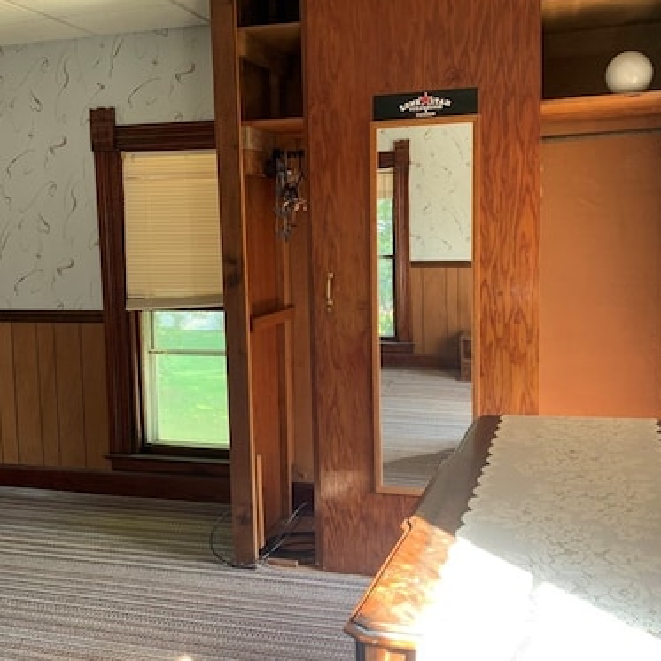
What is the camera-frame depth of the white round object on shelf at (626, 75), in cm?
313.1
